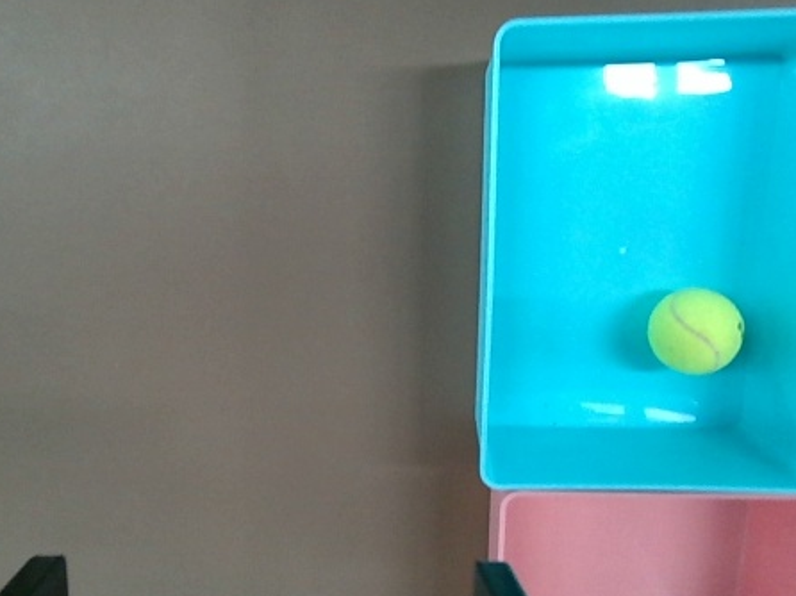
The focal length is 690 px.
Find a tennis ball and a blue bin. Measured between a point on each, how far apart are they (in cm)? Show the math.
Tennis ball: pixel (696, 327), depth ~ 50.6 cm
Blue bin: pixel (668, 152), depth ~ 53.1 cm
Offset in the image plane ~ 13.6 cm
Depth offset = 53.1 - 50.6 = 2.5 cm
Total distance = sqrt(offset in the image plane**2 + depth offset**2) = sqrt(13.6**2 + 2.5**2) = 13.8 cm
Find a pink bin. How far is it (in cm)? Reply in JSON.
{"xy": [704, 589], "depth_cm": 60.5}
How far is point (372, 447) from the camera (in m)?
0.604
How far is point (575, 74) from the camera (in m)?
0.525
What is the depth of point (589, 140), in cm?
53.4
